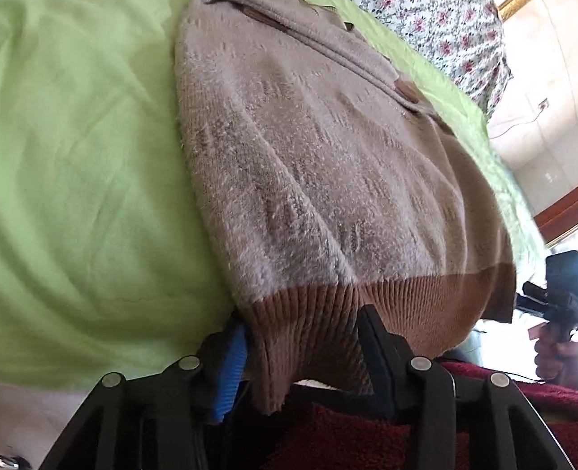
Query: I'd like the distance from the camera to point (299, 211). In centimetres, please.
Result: It's 11.9 centimetres away.
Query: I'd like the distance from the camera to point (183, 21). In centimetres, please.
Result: It's 16.7 centimetres away.
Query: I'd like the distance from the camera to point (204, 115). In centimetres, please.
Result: It's 12.7 centimetres away.
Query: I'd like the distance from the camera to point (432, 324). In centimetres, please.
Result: It's 16.8 centimetres away.
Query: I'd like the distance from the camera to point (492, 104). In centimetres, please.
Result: It's 82.0 centimetres away.
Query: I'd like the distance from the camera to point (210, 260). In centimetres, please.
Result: It's 11.1 centimetres away.
